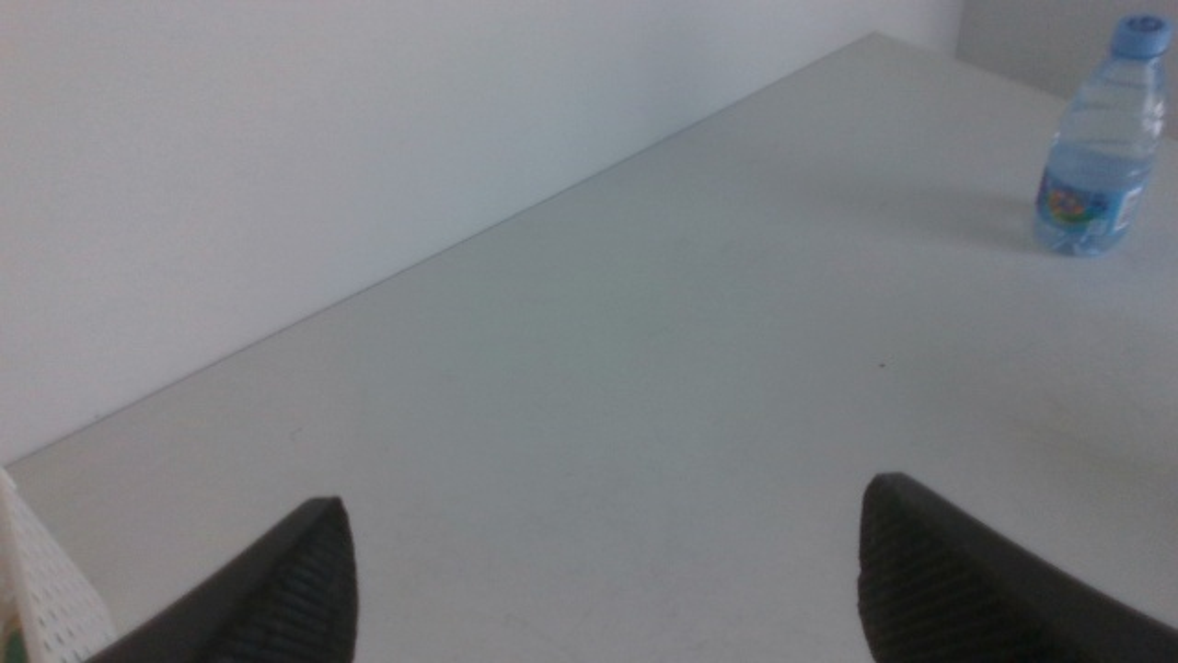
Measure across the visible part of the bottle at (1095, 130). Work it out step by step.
Actual span ~ 6.4 cm
Edges: (1062, 119), (1157, 151)
Span in the image = sqrt((1157 - 1062)**2 + (151 - 119)**2) = 100 px
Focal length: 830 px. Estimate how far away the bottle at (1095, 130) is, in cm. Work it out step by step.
Depth = focal length * actual span / span in the image = 830 * 6.4 / 100 = 53.1 cm
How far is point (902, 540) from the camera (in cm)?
10.5
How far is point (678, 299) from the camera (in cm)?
65.3
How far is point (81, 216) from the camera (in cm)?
56.2
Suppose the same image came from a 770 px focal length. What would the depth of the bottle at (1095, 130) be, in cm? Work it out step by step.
Depth = focal length * actual span / span in the image = 770 * 6.4 / 100 = 49.3 cm
